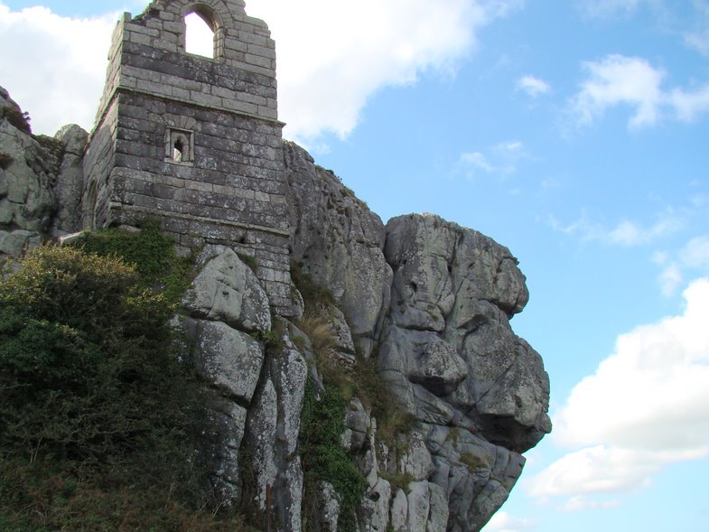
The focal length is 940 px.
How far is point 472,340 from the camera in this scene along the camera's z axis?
24241mm

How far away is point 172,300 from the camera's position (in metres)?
17.2

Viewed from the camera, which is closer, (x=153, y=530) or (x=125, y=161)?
(x=153, y=530)

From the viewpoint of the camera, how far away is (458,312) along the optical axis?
24501 millimetres

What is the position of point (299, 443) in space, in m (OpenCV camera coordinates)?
(-1.02, 3.29, 17.44)

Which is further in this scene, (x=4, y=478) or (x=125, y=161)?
(x=125, y=161)

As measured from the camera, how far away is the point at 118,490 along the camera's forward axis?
13.6 meters

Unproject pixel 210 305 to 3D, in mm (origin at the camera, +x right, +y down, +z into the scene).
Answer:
(-2671, 739, 17476)

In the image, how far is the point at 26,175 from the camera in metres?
20.4

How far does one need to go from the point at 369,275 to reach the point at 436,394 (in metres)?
3.32

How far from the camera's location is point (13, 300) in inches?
573

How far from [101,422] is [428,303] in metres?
11.5

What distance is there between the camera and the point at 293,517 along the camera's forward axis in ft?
53.5

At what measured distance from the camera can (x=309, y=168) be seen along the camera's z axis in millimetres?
23155

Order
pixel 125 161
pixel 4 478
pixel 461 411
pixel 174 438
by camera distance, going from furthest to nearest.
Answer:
pixel 461 411 > pixel 125 161 > pixel 174 438 > pixel 4 478

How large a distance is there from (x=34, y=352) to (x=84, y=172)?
8391 millimetres

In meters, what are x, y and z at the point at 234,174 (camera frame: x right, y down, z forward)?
(-2.53, -1.92, 19.84)

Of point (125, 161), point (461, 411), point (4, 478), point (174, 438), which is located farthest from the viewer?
point (461, 411)

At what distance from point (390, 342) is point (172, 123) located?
7.49 metres

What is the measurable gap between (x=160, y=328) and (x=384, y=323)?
28.1ft

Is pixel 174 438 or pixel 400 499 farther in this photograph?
pixel 400 499

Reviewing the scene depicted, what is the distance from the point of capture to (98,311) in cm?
1509

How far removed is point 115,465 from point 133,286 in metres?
3.36
